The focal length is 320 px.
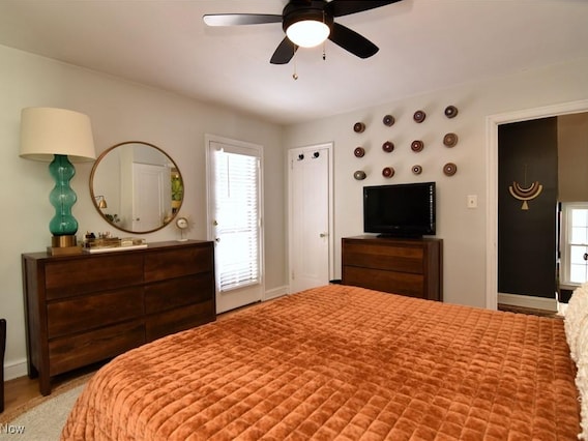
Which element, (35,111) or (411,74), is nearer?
(35,111)

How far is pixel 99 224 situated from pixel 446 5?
315 centimetres

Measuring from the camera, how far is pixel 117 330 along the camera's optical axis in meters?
2.52

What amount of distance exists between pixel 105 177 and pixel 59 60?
3.21ft

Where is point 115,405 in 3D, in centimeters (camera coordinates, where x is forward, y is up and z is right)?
(103, -59, -57)

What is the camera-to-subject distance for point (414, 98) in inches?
139

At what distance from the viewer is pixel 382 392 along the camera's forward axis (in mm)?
1005

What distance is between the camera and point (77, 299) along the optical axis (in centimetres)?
233

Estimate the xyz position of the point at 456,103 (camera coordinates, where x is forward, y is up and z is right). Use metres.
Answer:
(3.27, 1.21, 1.67)

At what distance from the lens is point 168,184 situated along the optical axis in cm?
337

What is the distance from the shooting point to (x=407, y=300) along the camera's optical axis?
79.3 inches

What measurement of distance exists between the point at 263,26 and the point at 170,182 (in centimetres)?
188

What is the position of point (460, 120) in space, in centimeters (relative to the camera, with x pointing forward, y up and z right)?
(326, 103, 171)

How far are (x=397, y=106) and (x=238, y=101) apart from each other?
1.82 metres

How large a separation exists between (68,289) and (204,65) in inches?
80.2

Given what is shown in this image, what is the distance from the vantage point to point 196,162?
3645 mm

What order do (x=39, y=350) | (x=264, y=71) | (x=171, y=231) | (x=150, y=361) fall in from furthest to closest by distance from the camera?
(x=171, y=231), (x=264, y=71), (x=39, y=350), (x=150, y=361)

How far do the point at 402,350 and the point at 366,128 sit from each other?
3.14 metres

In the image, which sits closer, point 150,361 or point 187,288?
point 150,361

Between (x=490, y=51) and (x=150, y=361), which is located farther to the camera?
(x=490, y=51)

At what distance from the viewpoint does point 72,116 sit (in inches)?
92.6

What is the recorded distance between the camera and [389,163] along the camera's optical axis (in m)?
3.75

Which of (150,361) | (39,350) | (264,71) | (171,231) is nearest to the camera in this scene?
(150,361)
